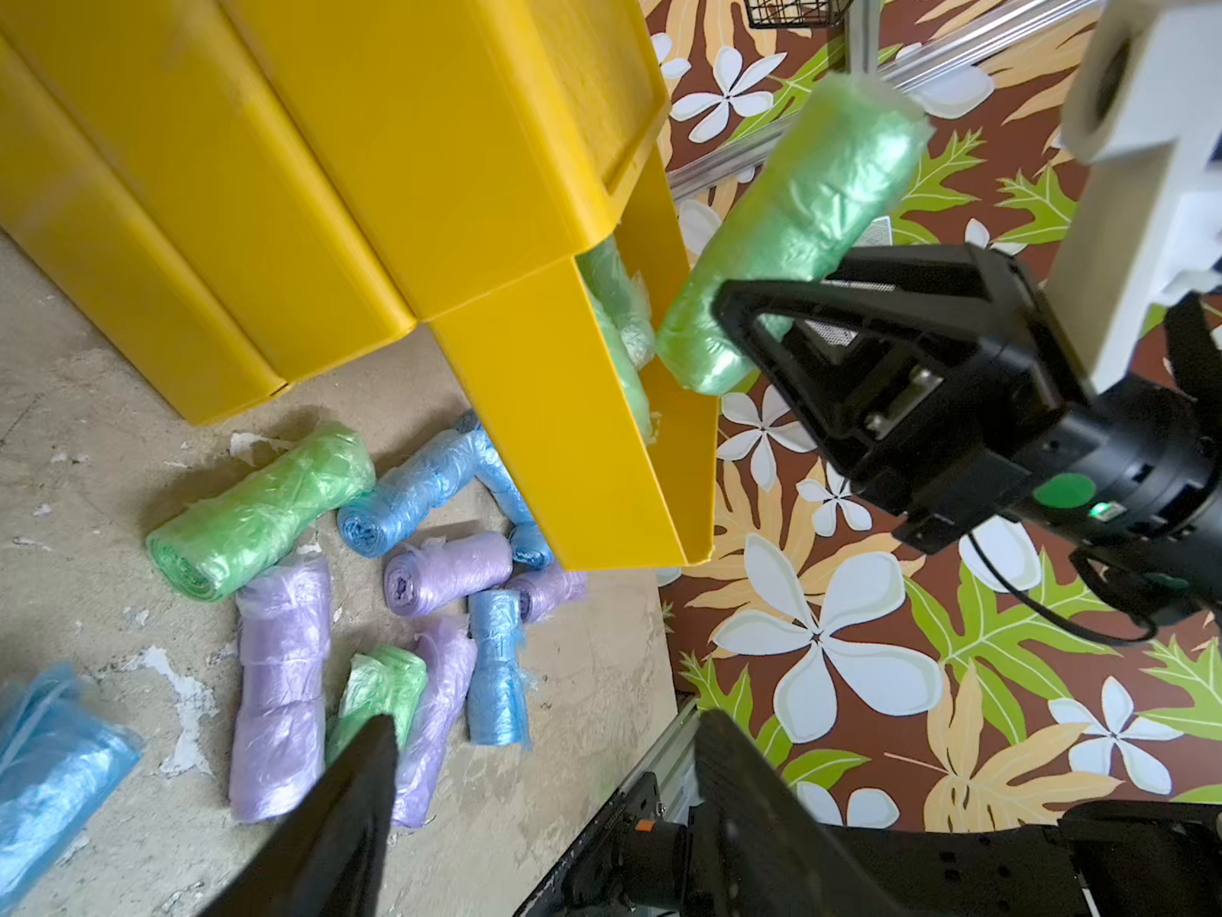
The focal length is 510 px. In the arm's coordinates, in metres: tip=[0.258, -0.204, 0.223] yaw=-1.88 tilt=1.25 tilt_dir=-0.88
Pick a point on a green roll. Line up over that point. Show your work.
Green roll: pixel (231, 533)
Where the gripper would land: (118, 733)
Offset right in the image ≈ 0.018 m
Offset up in the image ≈ 0.073 m
Image right, in the arm's axes = (cos(yaw), sin(yaw)) = (cos(-1.88), sin(-1.88)) = (-0.304, -0.953)
Image up, in the arm's axes = (-sin(yaw), cos(yaw)) = (0.953, -0.304)
Move = offset right × image right + offset up × image up = 0.018 × (-0.304, -0.953) + 0.073 × (0.953, -0.304) = (0.064, -0.039) m
Target = tip + move = (0.258, -0.204) + (0.064, -0.039) = (0.322, -0.243) m
Length of the move = √(0.064² + (-0.039)²) = 0.075 m
Lined up already (within 0.02 m)? 0.075 ≥ 0.02, so no
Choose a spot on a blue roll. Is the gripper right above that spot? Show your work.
Blue roll: pixel (496, 689)
Where the gripper would land: (118, 733)
Offset right in the image ≈ 0.220 m
Offset up in the image ≈ 0.023 m
Image right, in the arm's axes = (cos(yaw), sin(yaw)) = (cos(-1.88), sin(-1.88)) = (-0.304, -0.953)
Image up, in the arm's axes = (-sin(yaw), cos(yaw)) = (0.953, -0.304)
Move = offset right × image right + offset up × image up = 0.220 × (-0.304, -0.953) + 0.023 × (0.953, -0.304) = (-0.045, -0.217) m
Target = tip + move = (0.258, -0.204) + (-0.045, -0.217) = (0.213, -0.421) m
Length of the move = √((-0.045)² + (-0.217)²) = 0.222 m
Lined up (within 0.02 m)? 0.222 ≥ 0.02, so no
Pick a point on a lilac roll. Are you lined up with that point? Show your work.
Lilac roll: pixel (277, 766)
Where the gripper would land: (118, 733)
Offset right in the image ≈ 0.065 m
Offset up in the image ≈ -0.013 m
Image right, in the arm's axes = (cos(yaw), sin(yaw)) = (cos(-1.88), sin(-1.88)) = (-0.304, -0.953)
Image up, in the arm's axes = (-sin(yaw), cos(yaw)) = (0.953, -0.304)
Move = offset right × image right + offset up × image up = 0.065 × (-0.304, -0.953) + (-0.013) × (0.953, -0.304) = (-0.032, -0.058) m
Target = tip + move = (0.258, -0.204) + (-0.032, -0.058) = (0.226, -0.262) m
Length of the move = √((-0.032)² + (-0.058)²) = 0.066 m
Lined up (within 0.02 m)? 0.066 ≥ 0.02, so no
